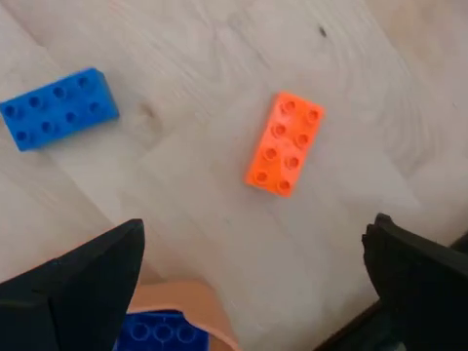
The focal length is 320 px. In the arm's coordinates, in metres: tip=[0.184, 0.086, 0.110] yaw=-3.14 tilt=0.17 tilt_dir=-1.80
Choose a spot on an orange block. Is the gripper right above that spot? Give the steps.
Orange block: at (285, 144)
Spot straight below the gripper: (229, 173)
Gap right in the image ≈ 0.034 m
Gap up in the image ≈ 0.022 m
Image right, in the arm's axes = (cos(yaw), sin(yaw)) = (cos(-3.14), sin(-3.14)) = (-1.000, -0.002)
Image up, in the arm's axes = (-sin(yaw), cos(yaw)) = (0.002, -1.000)
Move = gap right × image right + gap up × image up = 0.034 × (-1.000, -0.002) + 0.022 × (0.002, -1.000) = (-0.034, -0.022) m
Goal = tip + move = (0.184, 0.086) + (-0.034, -0.022) = (0.150, 0.064) m
Distance to move = √((-0.034)² + (-0.022)²) = 0.040 m
Lined up (within 0.02 m)? 0.040 ≥ 0.02, so no
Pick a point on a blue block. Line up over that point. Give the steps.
Blue block: at (58, 107)
Spot straight below the gripper: (229, 173)
Gap right in the image ≈ -0.105 m
Gap up in the image ≈ 0.043 m
Image right, in the arm's axes = (cos(yaw), sin(yaw)) = (cos(-3.14), sin(-3.14)) = (-1.000, -0.002)
Image up, in the arm's axes = (-sin(yaw), cos(yaw)) = (0.002, -1.000)
Move = gap right × image right + gap up × image up = -0.105 × (-1.000, -0.002) + 0.043 × (0.002, -1.000) = (0.105, -0.043) m
Goal = tip + move = (0.184, 0.086) + (0.105, -0.043) = (0.289, 0.043) m
Distance to move = √(0.105² + (-0.043)²) = 0.113 m
Lined up already (within 0.02 m)? 0.113 ≥ 0.02, so no
